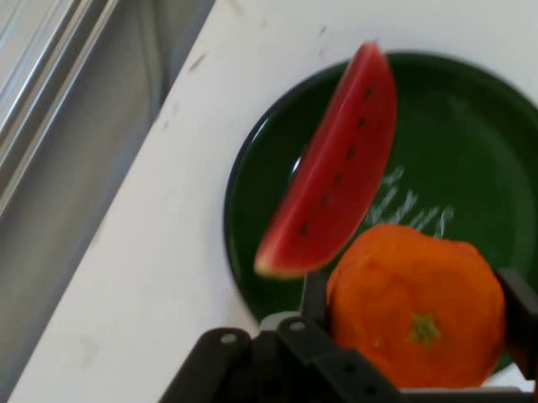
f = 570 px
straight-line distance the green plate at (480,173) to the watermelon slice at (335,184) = 10.4 cm
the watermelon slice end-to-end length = 13.8 cm
